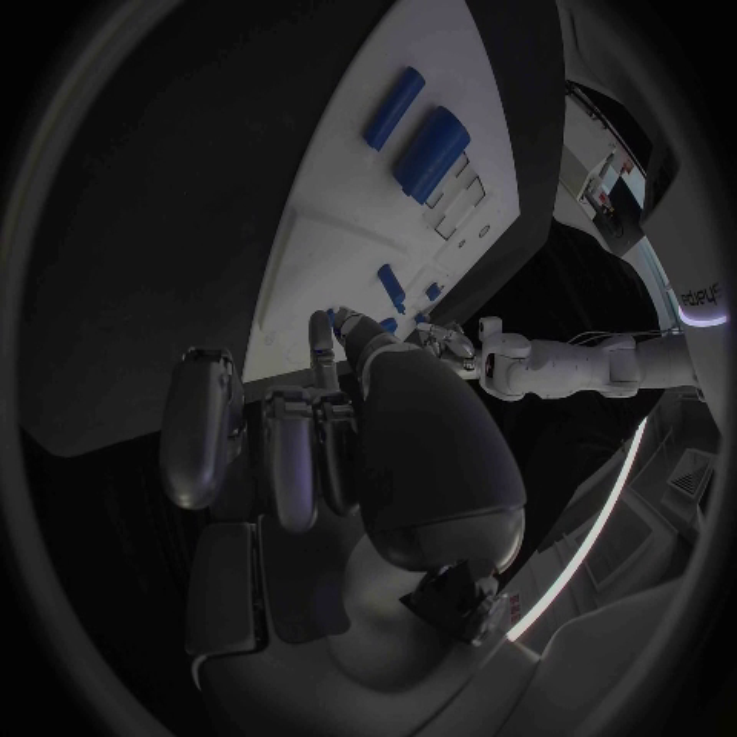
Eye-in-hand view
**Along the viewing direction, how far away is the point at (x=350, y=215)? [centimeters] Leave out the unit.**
16

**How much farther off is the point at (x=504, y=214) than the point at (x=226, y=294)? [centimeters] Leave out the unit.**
10

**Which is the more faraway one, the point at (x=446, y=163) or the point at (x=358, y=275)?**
point at (x=358, y=275)

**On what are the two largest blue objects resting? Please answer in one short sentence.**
They are resting on a white surface.

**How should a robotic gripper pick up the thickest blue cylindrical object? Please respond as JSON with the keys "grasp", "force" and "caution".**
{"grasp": "Close the fingers across its narrower width, near the middle of its length", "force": "Begin gently and tighten only until it is held securely", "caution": "Avoid disturbing the neighbouring items, and keep it from rolling"}

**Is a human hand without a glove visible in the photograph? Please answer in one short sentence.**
No, no bare human hand is visible.

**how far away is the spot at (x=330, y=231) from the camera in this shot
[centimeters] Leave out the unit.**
15

